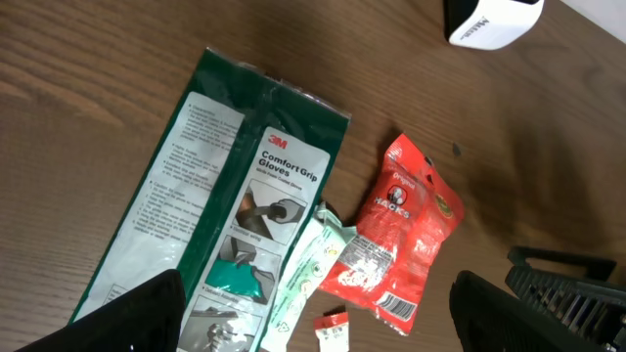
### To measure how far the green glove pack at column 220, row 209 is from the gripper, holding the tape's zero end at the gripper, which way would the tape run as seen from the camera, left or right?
Left

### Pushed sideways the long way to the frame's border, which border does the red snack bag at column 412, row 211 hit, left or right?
Left

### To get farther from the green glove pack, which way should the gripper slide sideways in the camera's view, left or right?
Right

